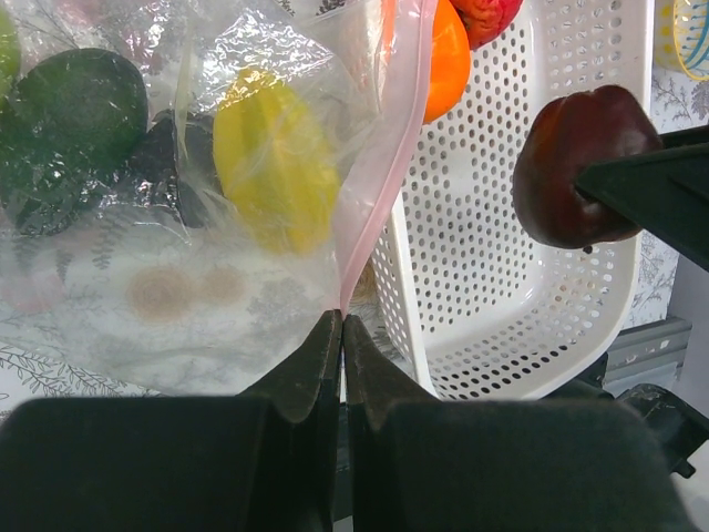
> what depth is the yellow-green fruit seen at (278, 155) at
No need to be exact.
0.23 meters
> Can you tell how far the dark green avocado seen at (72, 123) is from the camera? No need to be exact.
0.23 meters
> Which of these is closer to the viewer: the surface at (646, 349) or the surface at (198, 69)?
The surface at (198, 69)
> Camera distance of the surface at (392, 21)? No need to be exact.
0.22 meters
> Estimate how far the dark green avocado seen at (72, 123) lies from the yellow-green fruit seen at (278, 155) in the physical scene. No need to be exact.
0.11 meters
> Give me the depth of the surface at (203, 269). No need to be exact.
0.29 meters
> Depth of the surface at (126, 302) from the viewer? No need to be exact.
0.28 meters
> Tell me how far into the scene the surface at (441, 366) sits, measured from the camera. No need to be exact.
0.38 meters
